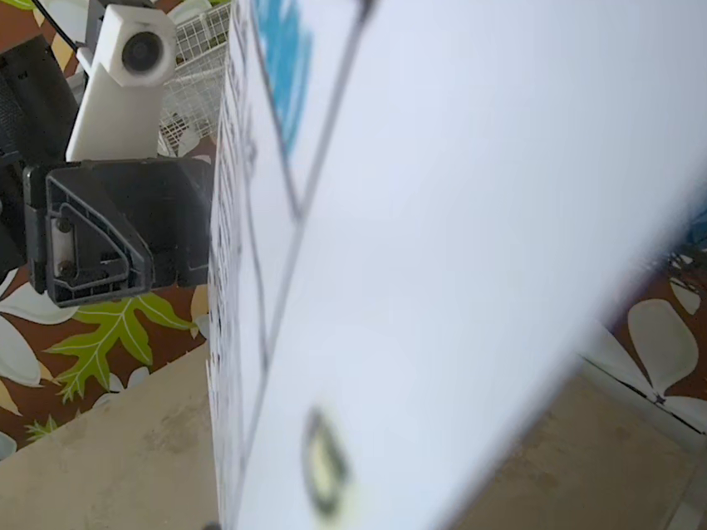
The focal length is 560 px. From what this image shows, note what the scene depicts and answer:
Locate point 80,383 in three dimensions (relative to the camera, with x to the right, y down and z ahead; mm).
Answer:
(-438, 179, 831)

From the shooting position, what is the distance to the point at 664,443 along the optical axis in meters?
0.571

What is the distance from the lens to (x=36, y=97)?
30.0 centimetres

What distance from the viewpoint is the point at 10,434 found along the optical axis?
800mm

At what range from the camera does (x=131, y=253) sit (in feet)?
0.733

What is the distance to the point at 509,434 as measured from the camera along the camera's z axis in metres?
0.038

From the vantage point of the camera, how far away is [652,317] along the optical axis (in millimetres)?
578

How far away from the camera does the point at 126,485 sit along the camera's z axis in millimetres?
662

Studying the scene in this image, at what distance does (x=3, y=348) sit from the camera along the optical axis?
2.455 feet

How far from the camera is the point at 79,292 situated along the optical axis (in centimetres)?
25.3

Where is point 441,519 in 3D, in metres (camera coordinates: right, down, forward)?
(0.005, 0.016, 0.041)

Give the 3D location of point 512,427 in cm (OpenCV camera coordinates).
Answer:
(0.9, 0.9, 3.8)
